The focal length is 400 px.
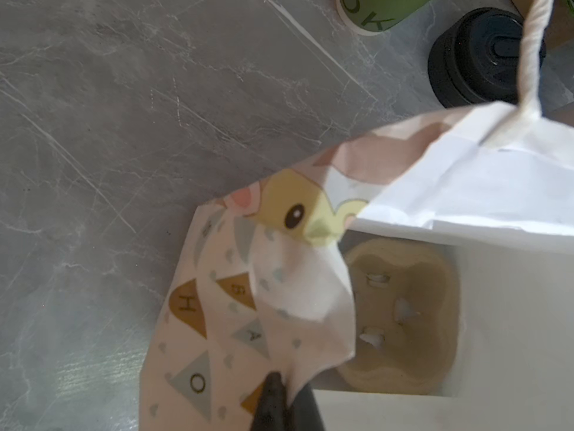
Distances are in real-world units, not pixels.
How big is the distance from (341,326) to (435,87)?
0.34m

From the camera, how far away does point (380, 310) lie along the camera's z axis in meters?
0.34

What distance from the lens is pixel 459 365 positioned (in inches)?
12.26

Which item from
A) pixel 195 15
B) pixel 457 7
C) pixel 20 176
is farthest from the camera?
pixel 457 7

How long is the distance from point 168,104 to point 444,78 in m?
0.25

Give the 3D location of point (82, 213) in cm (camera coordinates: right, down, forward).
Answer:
(-15.6, -0.3, 30.6)

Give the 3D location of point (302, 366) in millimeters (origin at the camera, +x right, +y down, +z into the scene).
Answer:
(3, 30, 92)

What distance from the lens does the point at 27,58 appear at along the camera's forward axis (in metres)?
0.30

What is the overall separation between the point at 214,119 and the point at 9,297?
19.3 centimetres

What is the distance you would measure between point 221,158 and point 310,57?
0.392ft

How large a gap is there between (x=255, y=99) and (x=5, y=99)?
0.19 metres

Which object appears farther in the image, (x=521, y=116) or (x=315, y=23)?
(x=315, y=23)

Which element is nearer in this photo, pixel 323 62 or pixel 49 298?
pixel 49 298

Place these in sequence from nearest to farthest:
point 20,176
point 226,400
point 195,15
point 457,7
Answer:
point 226,400 < point 20,176 < point 195,15 < point 457,7

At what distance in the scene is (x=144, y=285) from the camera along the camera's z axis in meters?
0.32

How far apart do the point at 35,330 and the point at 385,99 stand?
335 mm

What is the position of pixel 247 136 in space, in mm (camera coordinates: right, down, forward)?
(-34, -65, 336)

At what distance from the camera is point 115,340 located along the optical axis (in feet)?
1.02

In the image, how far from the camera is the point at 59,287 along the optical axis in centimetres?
30.3

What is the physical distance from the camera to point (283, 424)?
0.08 metres

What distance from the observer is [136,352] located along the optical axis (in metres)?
0.32

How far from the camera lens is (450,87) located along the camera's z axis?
0.36 m

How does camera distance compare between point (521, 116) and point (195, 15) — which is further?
point (195, 15)
